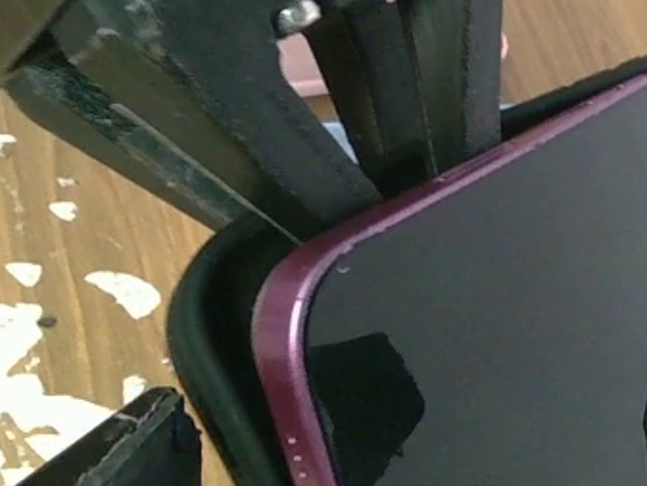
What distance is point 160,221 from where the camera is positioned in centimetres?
31.0

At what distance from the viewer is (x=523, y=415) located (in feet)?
0.37

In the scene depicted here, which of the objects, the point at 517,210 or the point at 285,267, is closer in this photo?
the point at 285,267

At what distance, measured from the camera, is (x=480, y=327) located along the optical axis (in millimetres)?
107

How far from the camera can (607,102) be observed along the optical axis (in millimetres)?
135

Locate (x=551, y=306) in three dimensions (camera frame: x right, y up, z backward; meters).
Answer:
(0.037, -0.010, -0.118)

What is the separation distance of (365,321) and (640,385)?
0.228 feet

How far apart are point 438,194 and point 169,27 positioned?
43 mm

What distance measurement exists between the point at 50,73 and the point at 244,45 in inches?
1.46

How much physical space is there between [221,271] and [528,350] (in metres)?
0.05

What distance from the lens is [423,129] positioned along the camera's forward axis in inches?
4.87

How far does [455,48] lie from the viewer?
11.2 centimetres

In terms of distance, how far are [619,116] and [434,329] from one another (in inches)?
2.55

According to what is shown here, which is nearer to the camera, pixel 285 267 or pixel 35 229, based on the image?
pixel 285 267

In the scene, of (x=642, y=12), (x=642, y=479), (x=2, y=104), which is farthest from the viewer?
(x=642, y=12)

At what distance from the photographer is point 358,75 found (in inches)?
5.14

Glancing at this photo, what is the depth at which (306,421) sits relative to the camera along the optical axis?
0.09 m

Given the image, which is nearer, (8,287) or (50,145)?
(8,287)

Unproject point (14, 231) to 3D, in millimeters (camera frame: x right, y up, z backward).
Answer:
(-112, 5, -292)

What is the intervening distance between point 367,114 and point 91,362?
0.19 m

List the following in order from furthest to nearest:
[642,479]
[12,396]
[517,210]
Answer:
[12,396] → [642,479] → [517,210]

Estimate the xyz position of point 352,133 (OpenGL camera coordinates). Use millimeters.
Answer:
(5, 20, -138)

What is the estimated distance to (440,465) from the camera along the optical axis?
0.334 ft
